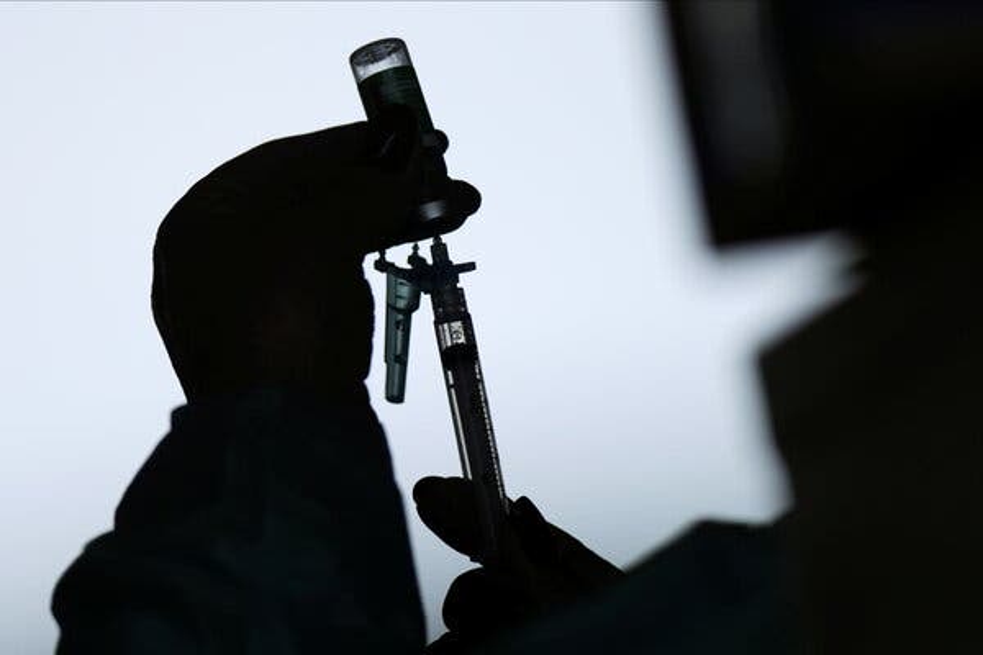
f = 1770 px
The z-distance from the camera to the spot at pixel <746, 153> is 286 millimetres.
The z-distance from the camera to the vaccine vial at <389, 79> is 506 millimetres.
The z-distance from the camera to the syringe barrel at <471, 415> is 495 millimetres.
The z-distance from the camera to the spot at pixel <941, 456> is 284 millimetres.
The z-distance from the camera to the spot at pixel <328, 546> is 339 millimetres.
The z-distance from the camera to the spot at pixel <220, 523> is 332 millimetres.
